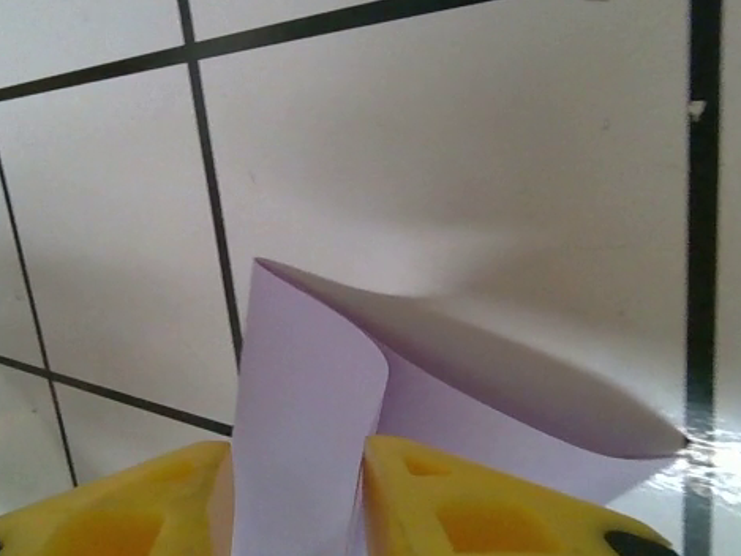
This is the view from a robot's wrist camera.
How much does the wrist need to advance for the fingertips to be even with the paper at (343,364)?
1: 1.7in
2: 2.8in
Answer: 1
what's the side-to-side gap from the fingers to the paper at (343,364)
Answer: 0.4in right
